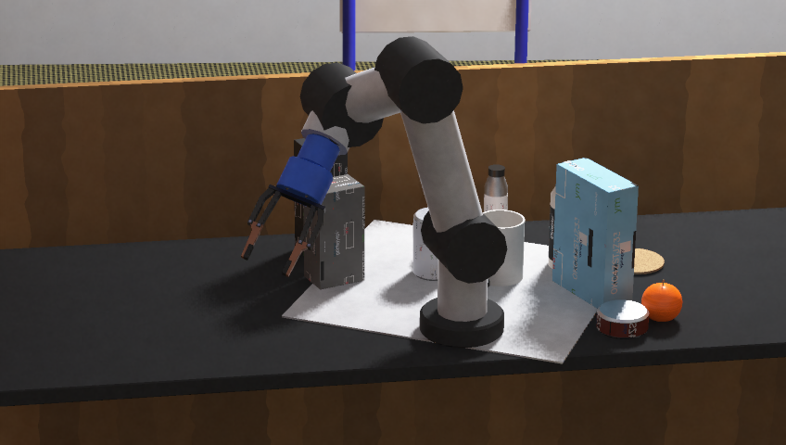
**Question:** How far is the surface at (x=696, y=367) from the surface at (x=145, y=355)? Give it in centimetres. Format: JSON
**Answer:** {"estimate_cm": 132}

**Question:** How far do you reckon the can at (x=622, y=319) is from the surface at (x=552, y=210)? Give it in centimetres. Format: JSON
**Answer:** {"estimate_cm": 30}

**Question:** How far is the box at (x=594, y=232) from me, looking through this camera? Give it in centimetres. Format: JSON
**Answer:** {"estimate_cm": 380}

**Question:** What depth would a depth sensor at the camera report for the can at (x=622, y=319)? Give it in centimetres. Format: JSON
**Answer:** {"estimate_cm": 373}

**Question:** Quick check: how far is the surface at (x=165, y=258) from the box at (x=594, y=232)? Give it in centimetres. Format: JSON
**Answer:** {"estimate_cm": 77}

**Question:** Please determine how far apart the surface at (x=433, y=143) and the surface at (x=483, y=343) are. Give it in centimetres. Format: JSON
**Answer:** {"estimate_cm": 35}

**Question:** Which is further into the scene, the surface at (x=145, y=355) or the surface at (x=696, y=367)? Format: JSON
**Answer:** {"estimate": "surface at (x=696, y=367)"}

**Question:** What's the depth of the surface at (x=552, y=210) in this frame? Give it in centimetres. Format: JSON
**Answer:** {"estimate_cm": 395}

